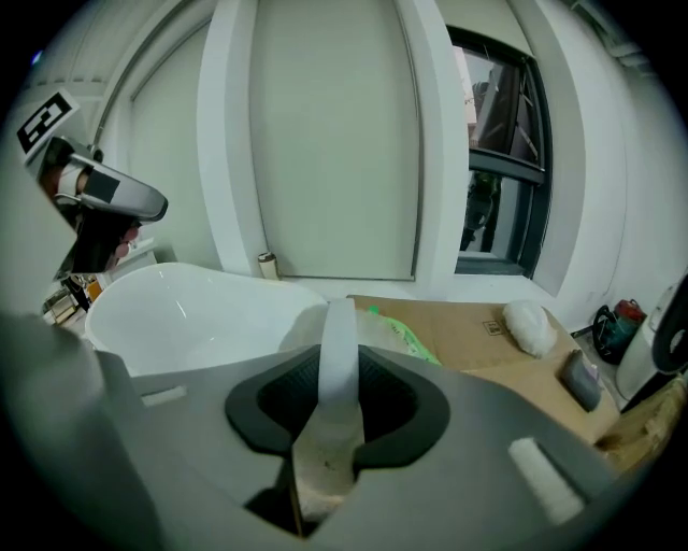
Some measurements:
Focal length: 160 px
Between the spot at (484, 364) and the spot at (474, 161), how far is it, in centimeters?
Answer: 92.2 cm.
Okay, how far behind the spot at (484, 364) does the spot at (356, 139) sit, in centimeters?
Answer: 31.7 cm.
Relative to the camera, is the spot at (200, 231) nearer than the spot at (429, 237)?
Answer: No.
